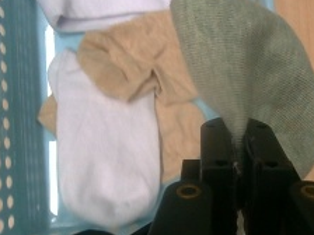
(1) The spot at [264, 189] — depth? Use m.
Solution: about 0.073 metres
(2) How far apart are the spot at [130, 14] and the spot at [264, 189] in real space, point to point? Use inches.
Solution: about 9.4 inches
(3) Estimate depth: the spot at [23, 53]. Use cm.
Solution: about 28.0 centimetres
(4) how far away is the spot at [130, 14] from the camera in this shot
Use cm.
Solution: about 28.0 centimetres
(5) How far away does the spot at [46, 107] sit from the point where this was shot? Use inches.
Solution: about 10.6 inches
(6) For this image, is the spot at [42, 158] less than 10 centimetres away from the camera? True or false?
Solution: false
